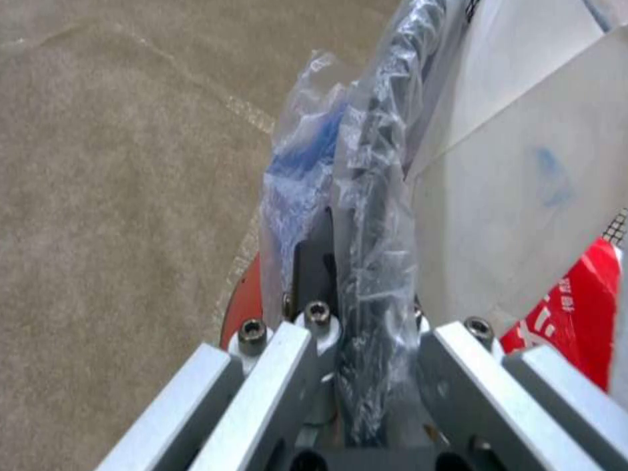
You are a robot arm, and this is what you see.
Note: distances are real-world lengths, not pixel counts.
Input: How long would a straight line from the point at (172,54) to the point at (89,236) be? Don't use digits.
Output: thirty-eight centimetres
Input: how far away is the point at (75,323) from the point at (115,17)
Don't use digits.
Output: fifty-six centimetres
Input: If I'm looking through this camera, how far away is the point at (122,206)? Don't use digits.
Output: fifty-three centimetres
